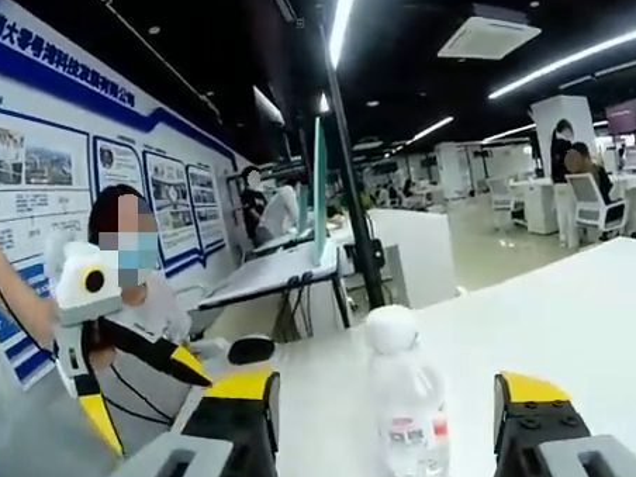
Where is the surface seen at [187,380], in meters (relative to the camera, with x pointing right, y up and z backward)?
(-0.129, -0.129, -0.238)

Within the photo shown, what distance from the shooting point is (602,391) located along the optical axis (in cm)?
17.6

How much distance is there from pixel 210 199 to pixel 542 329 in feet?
13.942

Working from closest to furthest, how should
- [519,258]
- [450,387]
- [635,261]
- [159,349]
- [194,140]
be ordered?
[159,349] < [450,387] < [635,261] < [519,258] < [194,140]

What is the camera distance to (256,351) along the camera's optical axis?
1.781 ft

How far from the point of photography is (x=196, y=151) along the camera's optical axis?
3781 mm

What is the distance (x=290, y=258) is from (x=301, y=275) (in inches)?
7.29

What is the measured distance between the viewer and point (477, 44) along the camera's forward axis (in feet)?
7.708

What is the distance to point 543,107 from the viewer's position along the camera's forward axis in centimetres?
382.2

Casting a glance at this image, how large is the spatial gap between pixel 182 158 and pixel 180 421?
354.0 centimetres

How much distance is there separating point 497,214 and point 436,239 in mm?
3046

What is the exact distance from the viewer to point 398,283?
2.028 meters

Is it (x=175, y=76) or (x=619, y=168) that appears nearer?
(x=619, y=168)

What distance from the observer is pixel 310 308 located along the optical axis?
1.780 m

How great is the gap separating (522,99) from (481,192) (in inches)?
82.17

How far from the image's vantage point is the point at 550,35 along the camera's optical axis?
82.49 inches

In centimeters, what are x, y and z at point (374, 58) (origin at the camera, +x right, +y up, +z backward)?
(60.6, 230.5, -323.4)

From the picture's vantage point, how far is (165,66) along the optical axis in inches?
100.89

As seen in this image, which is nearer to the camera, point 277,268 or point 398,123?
point 277,268

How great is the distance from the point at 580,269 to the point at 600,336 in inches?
11.99

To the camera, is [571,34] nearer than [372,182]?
Yes

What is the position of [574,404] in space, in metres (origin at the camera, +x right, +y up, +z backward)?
(0.260, -0.182, -0.187)

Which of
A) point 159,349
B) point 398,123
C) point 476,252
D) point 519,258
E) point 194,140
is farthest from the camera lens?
point 398,123
